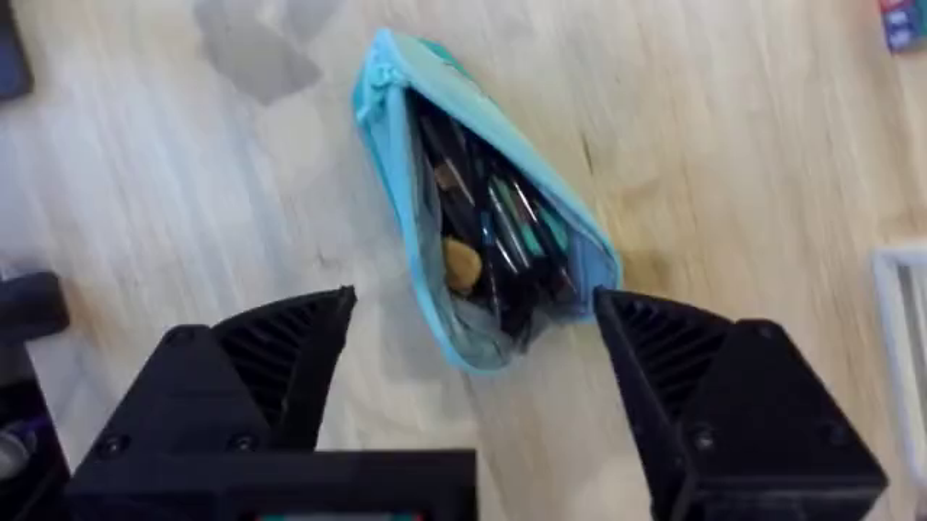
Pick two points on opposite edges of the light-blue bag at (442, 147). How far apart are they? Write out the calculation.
Physical span ≈ 21.7 cm
Opposite edges: (378, 34), (544, 328)
Span in the image = sqrt((544 - 378)^2 + (328 - 34)^2) = 338 px
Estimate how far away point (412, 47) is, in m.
0.330
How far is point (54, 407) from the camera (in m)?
0.414
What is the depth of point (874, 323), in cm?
39.2
